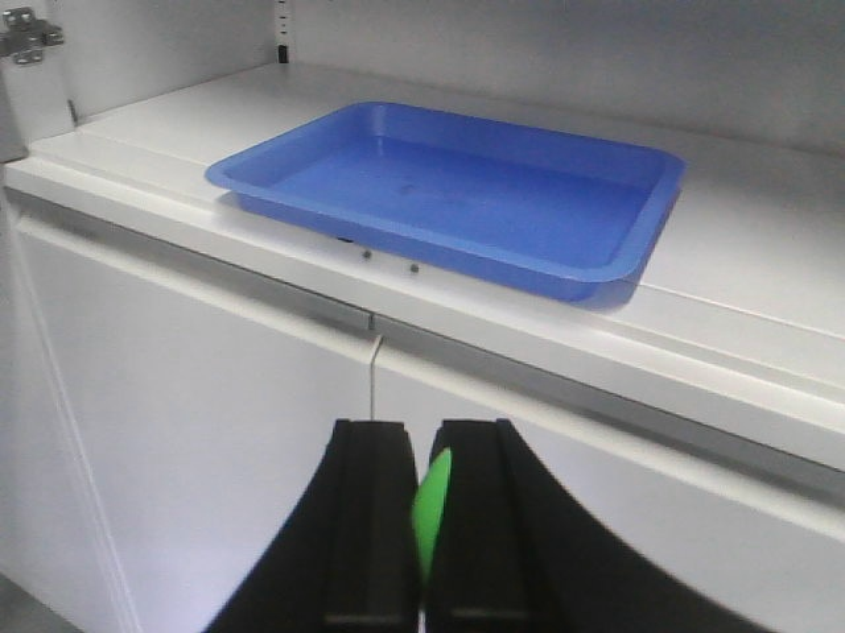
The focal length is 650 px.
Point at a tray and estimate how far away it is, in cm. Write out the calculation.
Pixel: (552, 214)
Edge pixels: (229, 156), (658, 233)
Span in the image = √((658 − 229)² + (233 − 156)²) = 436 px
True span ≈ 33.8 cm
Distance = focal length × true span ÷ span in the image = 650 × 33.8 ÷ 436 = 50.4 cm
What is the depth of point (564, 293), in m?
0.401
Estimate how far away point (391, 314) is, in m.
0.454
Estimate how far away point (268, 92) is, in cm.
81.1
